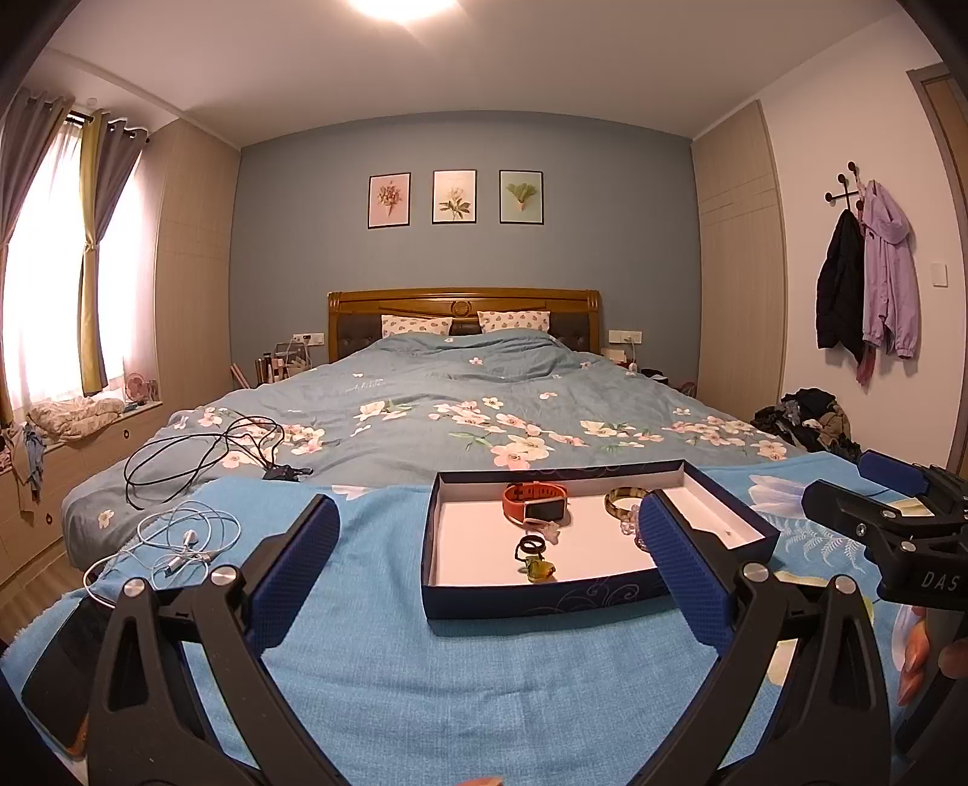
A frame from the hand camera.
Where in the image do you see the dark blue box tray, and how far from the camera (in inches)? column 428, row 543, 11 inches
Give a pixel on the headboard, and its distance along the optical axis in inches. column 462, row 305, 91 inches
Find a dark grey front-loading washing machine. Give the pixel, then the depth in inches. I don't see any dark grey front-loading washing machine in this image.
